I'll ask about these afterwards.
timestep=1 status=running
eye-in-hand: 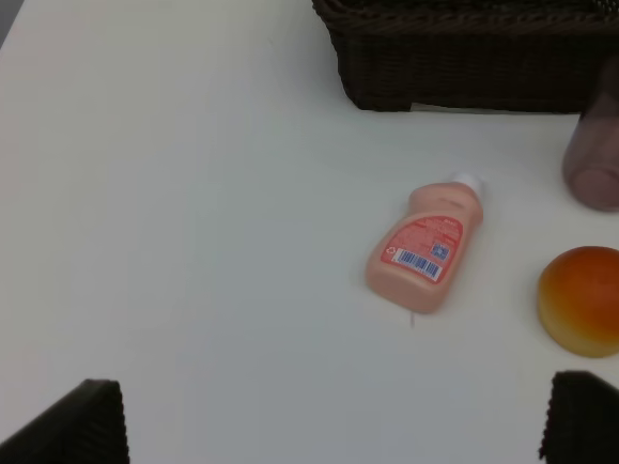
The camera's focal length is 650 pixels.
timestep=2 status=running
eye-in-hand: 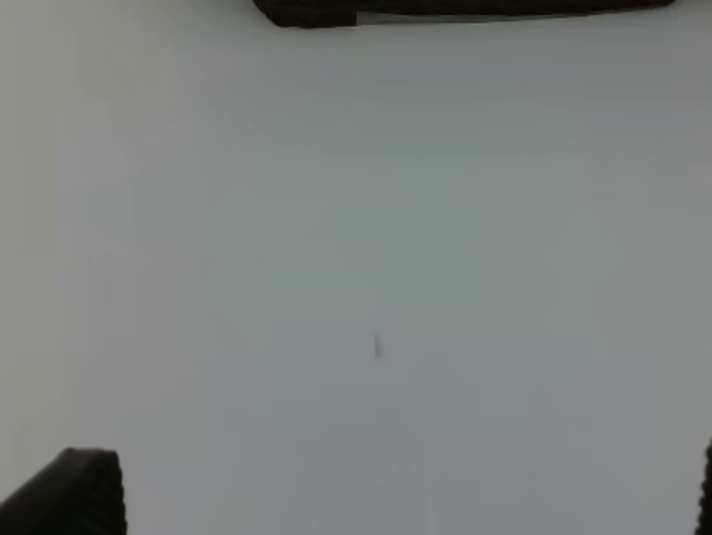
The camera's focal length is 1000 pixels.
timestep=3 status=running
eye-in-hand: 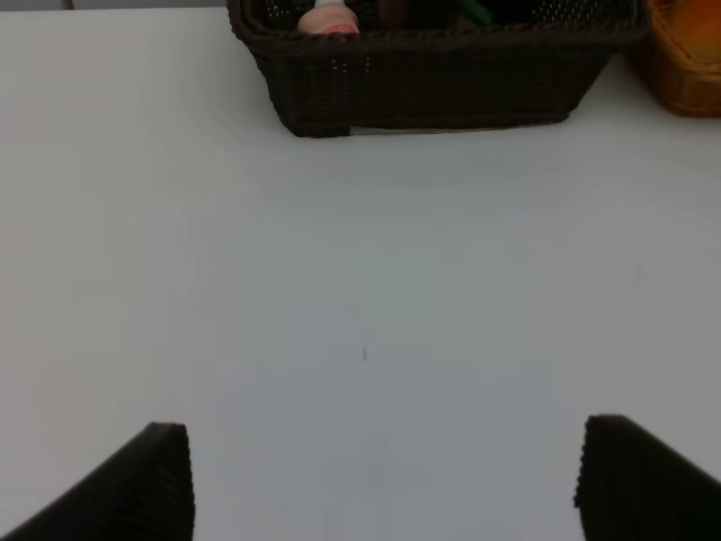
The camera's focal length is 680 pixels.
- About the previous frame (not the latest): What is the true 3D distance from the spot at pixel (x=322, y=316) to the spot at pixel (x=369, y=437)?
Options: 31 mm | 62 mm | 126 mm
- 62 mm
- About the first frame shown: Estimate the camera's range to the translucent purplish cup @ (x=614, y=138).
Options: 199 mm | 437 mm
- 437 mm
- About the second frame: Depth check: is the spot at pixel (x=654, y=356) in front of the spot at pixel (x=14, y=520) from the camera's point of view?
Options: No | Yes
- No
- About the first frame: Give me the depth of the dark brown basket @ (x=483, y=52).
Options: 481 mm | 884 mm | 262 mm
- 481 mm
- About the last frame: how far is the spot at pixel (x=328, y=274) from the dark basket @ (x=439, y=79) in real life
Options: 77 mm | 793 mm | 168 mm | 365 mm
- 168 mm
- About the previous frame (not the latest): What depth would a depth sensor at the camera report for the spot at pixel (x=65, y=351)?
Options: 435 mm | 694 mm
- 435 mm
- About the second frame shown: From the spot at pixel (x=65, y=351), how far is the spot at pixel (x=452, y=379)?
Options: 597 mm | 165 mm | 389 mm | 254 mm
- 165 mm
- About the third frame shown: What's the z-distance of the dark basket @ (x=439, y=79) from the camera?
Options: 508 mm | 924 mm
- 508 mm
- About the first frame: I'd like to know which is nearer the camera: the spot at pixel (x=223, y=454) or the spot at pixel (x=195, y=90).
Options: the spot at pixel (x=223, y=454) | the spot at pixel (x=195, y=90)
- the spot at pixel (x=223, y=454)
